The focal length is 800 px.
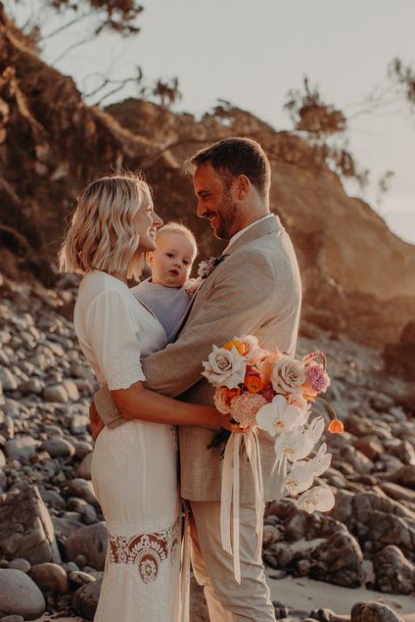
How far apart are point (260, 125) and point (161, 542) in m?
20.8

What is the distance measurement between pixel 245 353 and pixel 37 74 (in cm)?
1753

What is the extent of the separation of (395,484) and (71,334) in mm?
7039

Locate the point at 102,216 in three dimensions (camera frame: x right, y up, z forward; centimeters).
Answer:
(-44, 39, 333)

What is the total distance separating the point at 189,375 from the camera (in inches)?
125

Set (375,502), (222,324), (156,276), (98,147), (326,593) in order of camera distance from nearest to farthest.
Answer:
(222,324) → (156,276) → (326,593) → (375,502) → (98,147)

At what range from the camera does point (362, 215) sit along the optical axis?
7590 centimetres

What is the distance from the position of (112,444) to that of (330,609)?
2.73 metres

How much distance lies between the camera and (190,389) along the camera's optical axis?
337 cm

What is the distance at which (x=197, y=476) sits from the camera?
324 cm

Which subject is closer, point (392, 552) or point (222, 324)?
point (222, 324)

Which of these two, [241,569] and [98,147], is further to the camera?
[98,147]

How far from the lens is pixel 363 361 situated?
2711 centimetres

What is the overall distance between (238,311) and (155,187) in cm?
1933

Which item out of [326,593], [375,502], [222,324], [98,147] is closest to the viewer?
[222,324]

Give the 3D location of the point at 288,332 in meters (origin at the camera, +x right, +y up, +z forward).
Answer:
(0.34, -0.09, 3.40)

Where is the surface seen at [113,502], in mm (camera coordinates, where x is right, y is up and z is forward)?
(-392, -792, 3290)

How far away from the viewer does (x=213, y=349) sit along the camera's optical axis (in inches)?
114

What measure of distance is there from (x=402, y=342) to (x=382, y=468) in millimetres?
14257

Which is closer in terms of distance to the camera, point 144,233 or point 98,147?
point 144,233

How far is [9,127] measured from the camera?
60.3 feet

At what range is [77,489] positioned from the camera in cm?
653

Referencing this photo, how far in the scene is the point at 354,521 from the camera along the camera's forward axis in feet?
22.7
